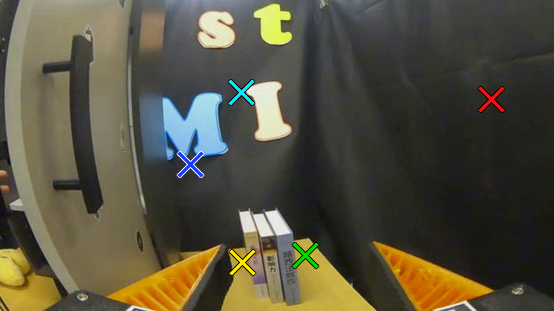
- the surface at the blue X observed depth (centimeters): 111.4
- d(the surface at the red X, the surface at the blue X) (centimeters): 107.6
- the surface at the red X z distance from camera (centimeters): 51.3
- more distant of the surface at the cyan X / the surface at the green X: surface at the cyan X
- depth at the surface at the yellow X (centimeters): 79.5
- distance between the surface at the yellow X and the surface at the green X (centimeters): 19.5
